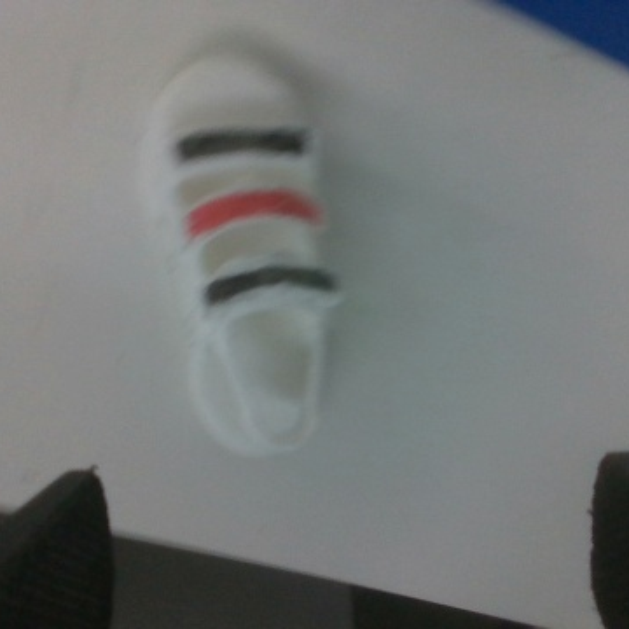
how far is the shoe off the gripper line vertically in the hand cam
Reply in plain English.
Target offset 3 millimeters up.

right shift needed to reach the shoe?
No.

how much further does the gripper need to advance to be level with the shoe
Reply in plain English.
It's 119 millimeters.

